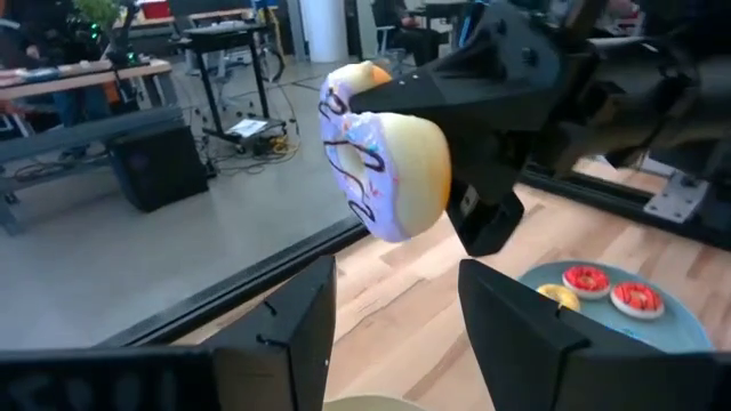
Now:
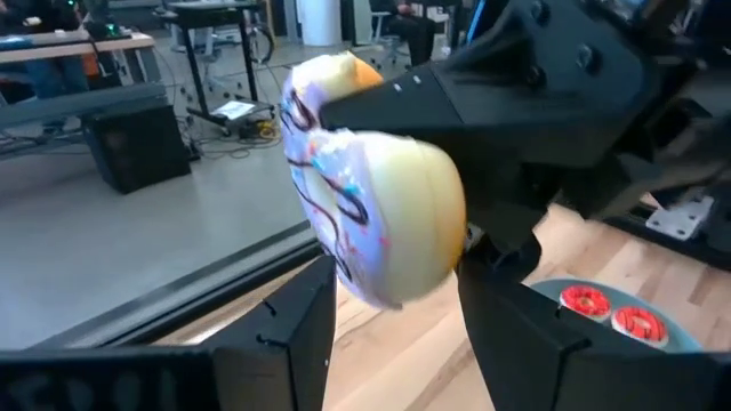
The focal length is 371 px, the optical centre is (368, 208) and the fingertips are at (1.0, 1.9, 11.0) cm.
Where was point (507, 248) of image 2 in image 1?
[490, 197]
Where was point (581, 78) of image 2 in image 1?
[527, 69]
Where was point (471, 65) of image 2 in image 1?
[453, 65]
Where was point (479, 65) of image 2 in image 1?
[459, 64]
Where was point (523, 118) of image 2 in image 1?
[488, 97]
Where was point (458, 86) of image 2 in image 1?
[444, 79]
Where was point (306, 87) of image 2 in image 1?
[339, 85]
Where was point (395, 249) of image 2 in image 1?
[403, 185]
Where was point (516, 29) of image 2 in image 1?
[486, 39]
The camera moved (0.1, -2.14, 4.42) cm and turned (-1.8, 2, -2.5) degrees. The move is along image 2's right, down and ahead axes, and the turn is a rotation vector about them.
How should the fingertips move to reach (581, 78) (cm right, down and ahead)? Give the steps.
Same point in image 1: (527, 69)
Lens distortion: small
Corrected for the turn = (527, 69) rotated by (1.8, -2, 2.5) degrees = (520, 64)
Disparity in x = 520 - 581 = -61 px
Pixels from centre = 520 - 368 = 152 px
Depth = (focal length × move right - pixels from centre × move ahead) / disparity = (371 × 0.1 - 152 × 4.42) / (-61) = (37.1 - 671.84) / (-61) = -634.74 / (-61) = 10.4 cm
Right of the camera = (x - centre x) × depth / focal length = (581 - 368) × 10.4 / 371 = 6.0 cm
Down from the camera = (y - centre y) × depth / focal length = (78 - 208) × 10.4 / 371 = -3.6 cm
From the fingertips = (right, down, depth) - fingertips = (6.0, -3.6, 10.4) - (1.0, 1.9, 11.0) = (5.0, -5.5, -0.6) cm
Would closing now pinch that exact spot? no
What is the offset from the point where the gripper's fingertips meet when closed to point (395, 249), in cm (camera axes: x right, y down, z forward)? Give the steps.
Same point in image 1: (403, 185)
Lens distortion: small
Corrected for the turn = (403, 185) rotated by (1.8, -2, 2.5) degrees = (391, 175)
Disparity in y = 175 - 249 = -74 px
Pixels from centre = 175 - 208 = -33 px
Depth = (focal length × move down - pixels from centre × move ahead) / disparity = (371 × (-2.14) - (-33) × 4.42) / (-74) = (-793.94 - (-145.86)) / (-74) = -648.08 / (-74) = 8.8 cm
Right of the camera = (x - centre x) × depth / focal length = (395 - 368) × 8.8 / 371 = 0.6 cm
Down from the camera = (y - centre y) × depth / focal length = (249 - 208) × 8.8 / 371 = 1.0 cm
From the fingertips = (right, down, depth) - fingertips = (0.6, 1.0, 8.8) - (1.0, 1.9, 11.0) = (-0.4, -0.9, -2.2) cm
Would closing now pinch that exact spot? maybe
